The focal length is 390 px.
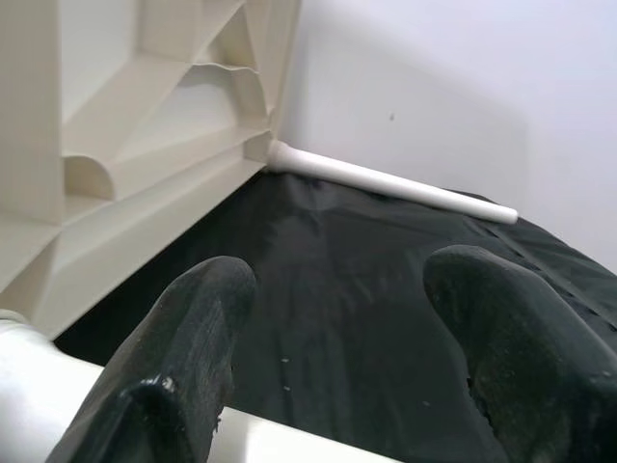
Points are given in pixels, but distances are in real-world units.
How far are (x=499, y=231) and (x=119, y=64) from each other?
514 millimetres

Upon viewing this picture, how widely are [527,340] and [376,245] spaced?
0.318 m

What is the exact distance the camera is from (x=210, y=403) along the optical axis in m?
0.072

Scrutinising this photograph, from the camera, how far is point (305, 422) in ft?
0.571

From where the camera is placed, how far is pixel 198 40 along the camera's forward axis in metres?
0.244

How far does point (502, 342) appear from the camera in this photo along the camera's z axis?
7.0cm

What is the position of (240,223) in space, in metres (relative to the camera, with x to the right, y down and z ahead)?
(-0.064, 0.001, 0.370)

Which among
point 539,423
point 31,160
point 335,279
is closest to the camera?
point 539,423

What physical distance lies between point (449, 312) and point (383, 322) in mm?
169

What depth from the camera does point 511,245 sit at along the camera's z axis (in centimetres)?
49.6

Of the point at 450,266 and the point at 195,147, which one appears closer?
the point at 450,266

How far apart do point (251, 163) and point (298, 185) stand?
7.5 centimetres

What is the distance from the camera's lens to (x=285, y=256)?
12.61 inches

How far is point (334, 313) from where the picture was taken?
25.5 centimetres

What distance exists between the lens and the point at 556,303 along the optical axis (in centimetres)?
6.6

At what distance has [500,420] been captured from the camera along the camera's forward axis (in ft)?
0.232

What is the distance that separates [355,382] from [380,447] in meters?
0.038

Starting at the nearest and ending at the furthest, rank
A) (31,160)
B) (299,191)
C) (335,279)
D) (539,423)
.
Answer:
(539,423), (31,160), (335,279), (299,191)

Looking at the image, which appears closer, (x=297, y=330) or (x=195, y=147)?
(x=297, y=330)

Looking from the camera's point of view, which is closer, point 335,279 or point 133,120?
point 133,120

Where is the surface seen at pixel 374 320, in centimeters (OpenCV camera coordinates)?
(4.4, 6.4, 25.6)

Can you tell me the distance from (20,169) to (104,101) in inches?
2.96

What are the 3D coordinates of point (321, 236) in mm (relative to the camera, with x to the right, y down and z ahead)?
(13, 13, 376)
